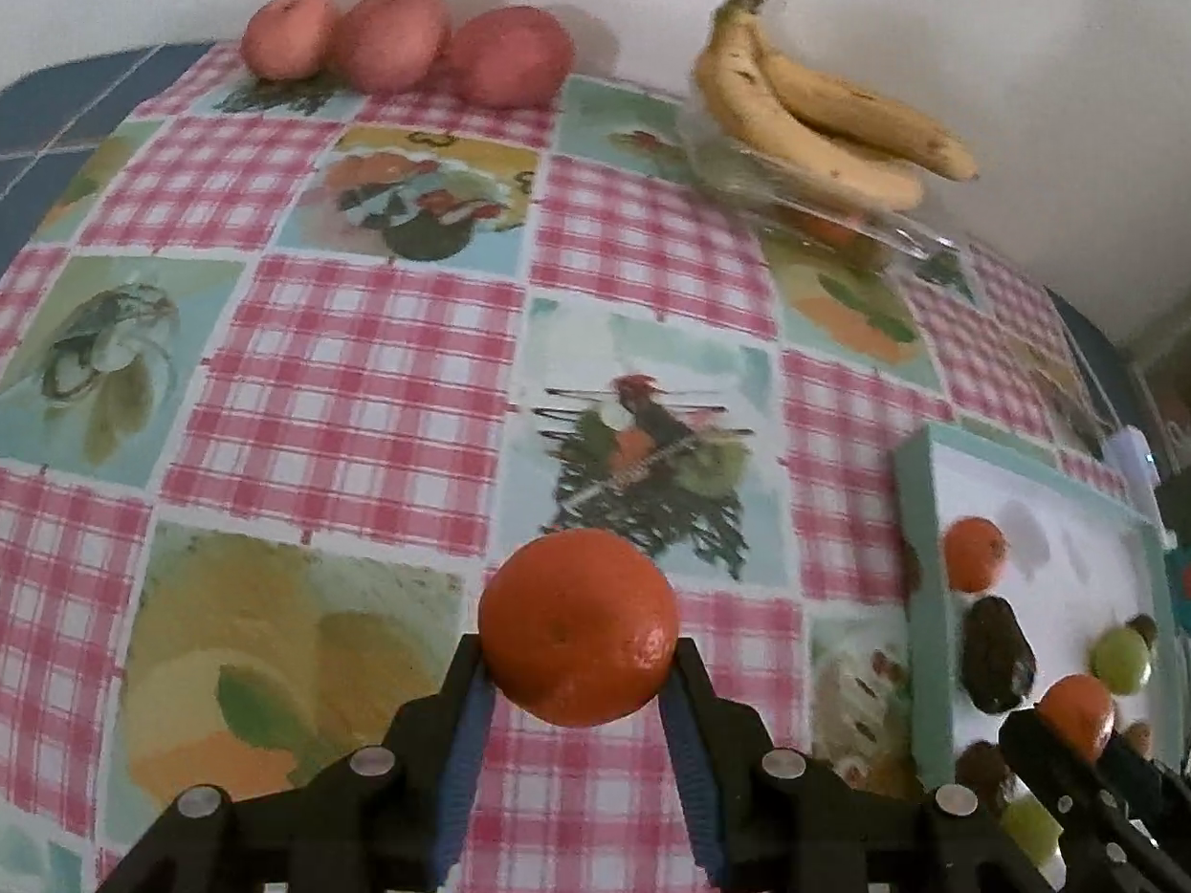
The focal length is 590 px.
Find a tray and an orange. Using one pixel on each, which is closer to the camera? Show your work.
Tray: pixel (1062, 590), depth ≈ 25.6 cm
Orange: pixel (578, 616), depth ≈ 9.8 cm
Comparison: 9.8 < 25.6
Closer to the camera: orange
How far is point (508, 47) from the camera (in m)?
0.270
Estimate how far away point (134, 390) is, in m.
0.184
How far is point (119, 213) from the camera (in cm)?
21.3
